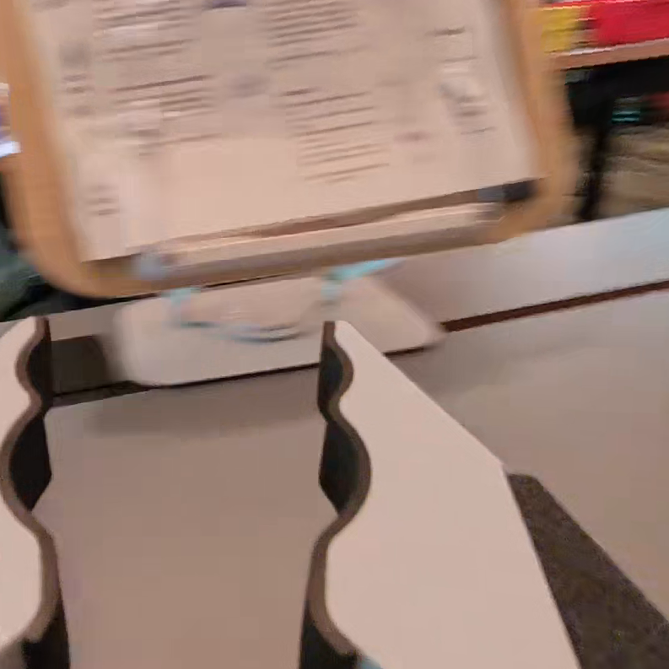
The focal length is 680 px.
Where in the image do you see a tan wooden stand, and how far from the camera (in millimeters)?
(33, 163), 364 millimeters

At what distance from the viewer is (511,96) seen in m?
0.473

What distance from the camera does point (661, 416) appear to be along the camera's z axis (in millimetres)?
434

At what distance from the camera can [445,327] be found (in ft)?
1.799

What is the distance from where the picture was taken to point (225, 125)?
40.3 centimetres

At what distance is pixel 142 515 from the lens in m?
0.331

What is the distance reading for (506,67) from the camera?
0.474 meters

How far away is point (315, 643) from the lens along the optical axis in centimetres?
7.2
